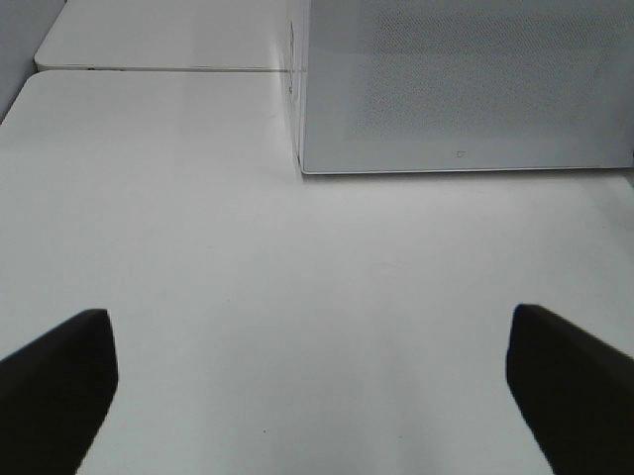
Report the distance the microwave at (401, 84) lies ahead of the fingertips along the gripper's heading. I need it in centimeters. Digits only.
36.7
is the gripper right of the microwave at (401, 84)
nope
